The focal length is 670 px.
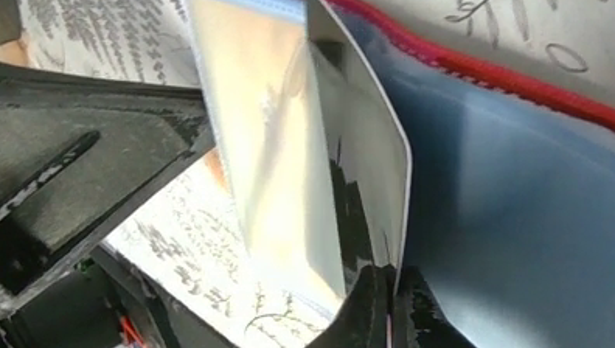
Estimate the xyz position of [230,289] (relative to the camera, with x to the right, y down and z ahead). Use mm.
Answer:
(-32, 50, 295)

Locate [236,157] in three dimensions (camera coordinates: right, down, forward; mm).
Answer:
(-19, -4, 190)

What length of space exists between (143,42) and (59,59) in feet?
0.428

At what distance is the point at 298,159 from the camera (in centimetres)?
16.1

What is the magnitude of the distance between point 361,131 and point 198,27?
0.224ft

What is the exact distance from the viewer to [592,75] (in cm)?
9.7

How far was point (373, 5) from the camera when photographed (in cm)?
13.5

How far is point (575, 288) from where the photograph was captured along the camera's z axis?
0.095m

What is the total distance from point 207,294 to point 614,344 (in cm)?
25.7

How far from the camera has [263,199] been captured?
7.41 inches

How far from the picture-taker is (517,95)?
0.107 metres

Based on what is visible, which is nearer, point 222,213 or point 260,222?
point 260,222

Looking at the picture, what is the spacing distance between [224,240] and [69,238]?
0.235 feet

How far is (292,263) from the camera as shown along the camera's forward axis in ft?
0.625

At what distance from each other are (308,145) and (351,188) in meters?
0.019

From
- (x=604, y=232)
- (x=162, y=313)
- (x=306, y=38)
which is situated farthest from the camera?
(x=162, y=313)

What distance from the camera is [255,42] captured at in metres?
0.158

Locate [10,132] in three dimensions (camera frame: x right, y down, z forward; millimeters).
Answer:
(-84, -11, 204)

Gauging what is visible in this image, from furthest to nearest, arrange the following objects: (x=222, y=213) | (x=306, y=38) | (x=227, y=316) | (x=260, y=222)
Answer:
(x=227, y=316) > (x=222, y=213) > (x=260, y=222) > (x=306, y=38)

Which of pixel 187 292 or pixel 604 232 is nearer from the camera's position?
pixel 604 232

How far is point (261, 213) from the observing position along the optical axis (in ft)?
0.632

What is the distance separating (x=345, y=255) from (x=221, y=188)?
103 millimetres

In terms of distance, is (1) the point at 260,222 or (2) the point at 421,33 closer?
(2) the point at 421,33
